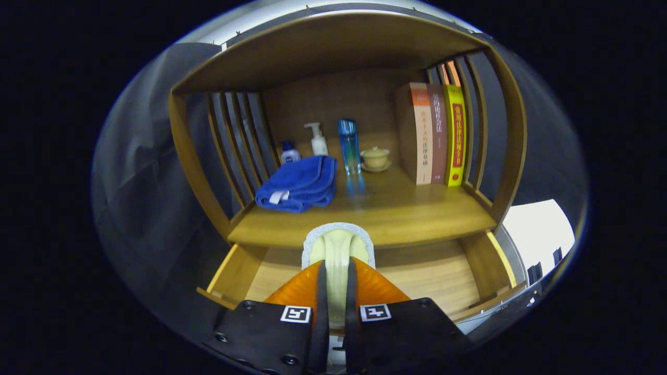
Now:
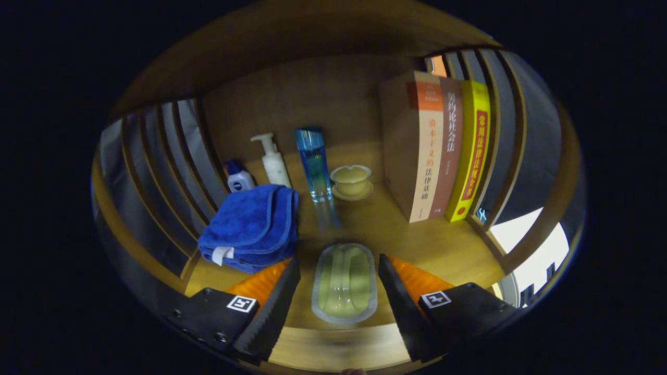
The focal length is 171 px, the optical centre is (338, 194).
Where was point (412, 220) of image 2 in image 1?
[418, 182]
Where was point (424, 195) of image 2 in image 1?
[425, 162]
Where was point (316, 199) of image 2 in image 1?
[349, 172]
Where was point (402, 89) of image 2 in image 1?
[405, 94]
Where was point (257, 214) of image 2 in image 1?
[311, 168]
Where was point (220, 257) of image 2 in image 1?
[277, 198]
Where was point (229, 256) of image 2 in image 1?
[284, 198]
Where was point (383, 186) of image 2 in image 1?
[400, 166]
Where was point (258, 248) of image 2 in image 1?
[309, 189]
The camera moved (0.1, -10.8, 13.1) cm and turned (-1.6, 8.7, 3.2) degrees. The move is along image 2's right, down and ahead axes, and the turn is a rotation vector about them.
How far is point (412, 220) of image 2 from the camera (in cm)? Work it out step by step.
Match in image 1: (418, 182)
Lens distortion: too large to triangulate
Depth ≈ 29.0 cm
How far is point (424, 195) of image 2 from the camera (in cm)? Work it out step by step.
Match in image 1: (425, 162)
Lens distortion: too large to triangulate
Depth ≈ 25.6 cm
